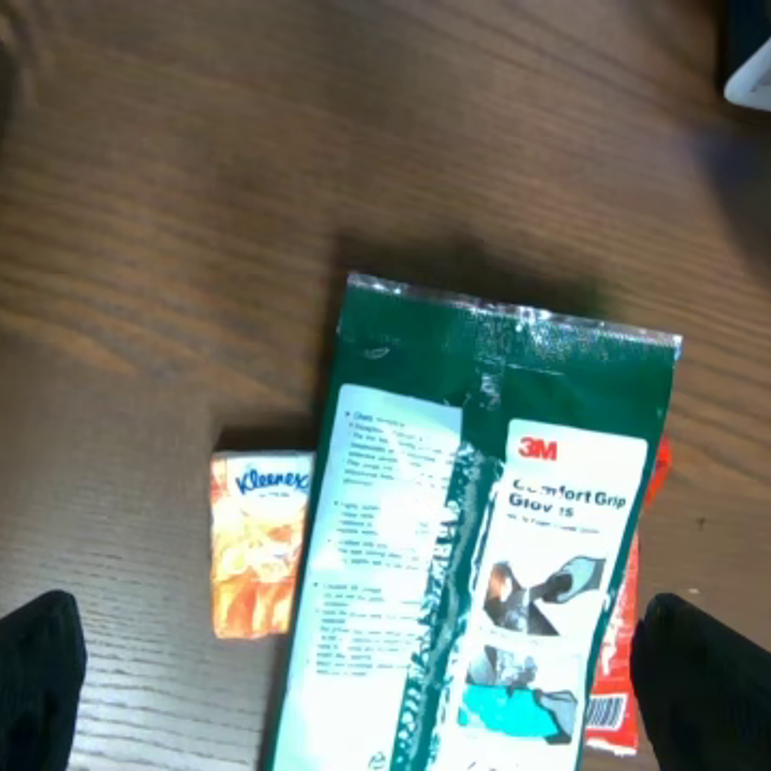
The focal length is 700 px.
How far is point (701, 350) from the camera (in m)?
0.362
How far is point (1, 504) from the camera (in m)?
0.290
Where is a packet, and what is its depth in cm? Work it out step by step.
Position in the image: (502, 399)
Endpoints: (312, 520), (619, 580)
Size in pixels = sqrt((619 - 312)^2 + (580 - 520)^2) = 313 px
Actual size ≈ 13.1 cm
Depth = focal length * actual size / size in pixels = 700 * 13.1 / 313 = 29.3 cm
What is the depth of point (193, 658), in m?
0.302
